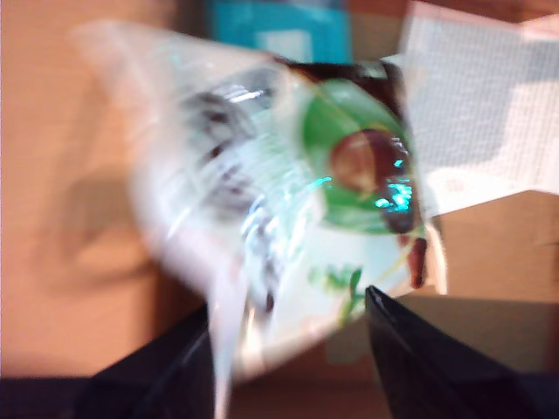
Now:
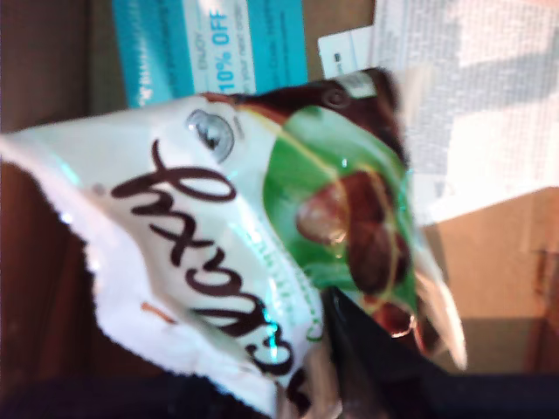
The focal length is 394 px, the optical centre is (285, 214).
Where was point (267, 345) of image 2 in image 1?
moved
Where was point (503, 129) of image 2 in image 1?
[511, 140]
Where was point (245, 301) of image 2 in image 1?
moved
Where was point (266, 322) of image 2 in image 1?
moved
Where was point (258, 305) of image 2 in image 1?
moved
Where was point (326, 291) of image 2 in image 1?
moved
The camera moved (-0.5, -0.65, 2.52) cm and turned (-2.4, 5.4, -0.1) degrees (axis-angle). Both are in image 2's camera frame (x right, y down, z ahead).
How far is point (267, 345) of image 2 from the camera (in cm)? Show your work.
Same point in image 1: it moved, so can't triangulate
Depth by eye ≈ 8.9 cm
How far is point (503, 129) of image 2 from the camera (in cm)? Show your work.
Same point in image 1: (511, 140)
Lens distortion: small
With the camera's turn undone = (511, 140) rotated by (2.4, -5.4, 0.1) degrees = (466, 127)
Shift in x = 466 − 503 = -37 px
Pixels from centre = 466 − 285 = 181 px
Depth = (focal length × move right − pixels from centre × move ahead) ÷ shift = (394 × (-0.5) − 181 × 2.52) ÷ (-37) = (-197 − 456.12) ÷ (-37) = -653.12 ÷ (-37) = 17.7 cm
